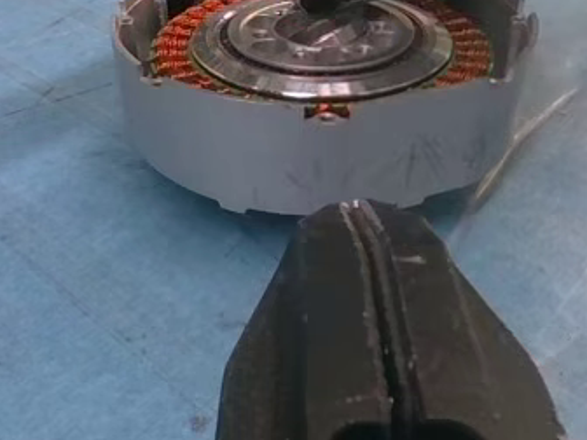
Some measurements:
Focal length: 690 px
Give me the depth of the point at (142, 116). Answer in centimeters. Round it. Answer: About 14 cm
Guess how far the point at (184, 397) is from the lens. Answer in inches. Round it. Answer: About 4 in
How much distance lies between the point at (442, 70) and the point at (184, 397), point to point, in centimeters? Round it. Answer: About 8 cm
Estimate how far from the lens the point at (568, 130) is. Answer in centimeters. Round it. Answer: About 18 cm
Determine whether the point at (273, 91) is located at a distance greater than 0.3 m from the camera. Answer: No
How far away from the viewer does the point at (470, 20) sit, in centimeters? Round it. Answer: About 17 cm
